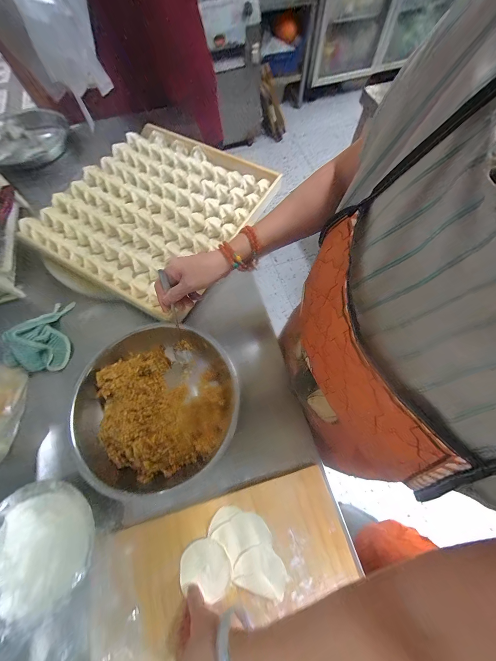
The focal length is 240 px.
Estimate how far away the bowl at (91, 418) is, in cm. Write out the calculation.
Edges: (154, 324), (154, 494)
Actual size ≈ 32.5 cm
Apparent size = 494 - 324 = 170 px
Distance from the camera = focal length · actual size / apparent size = 240 · 32.5 / 170 = 45.9 cm
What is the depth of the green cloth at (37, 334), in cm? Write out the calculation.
Edges: (0, 345), (72, 346)
Actual size ≈ 15.9 cm
Apparent size = √((72 - 0)² + (346 - 345)²) = 72 px
Distance from the camera = focal length · actual size / apparent size = 240 · 15.9 / 72 = 53.0 cm
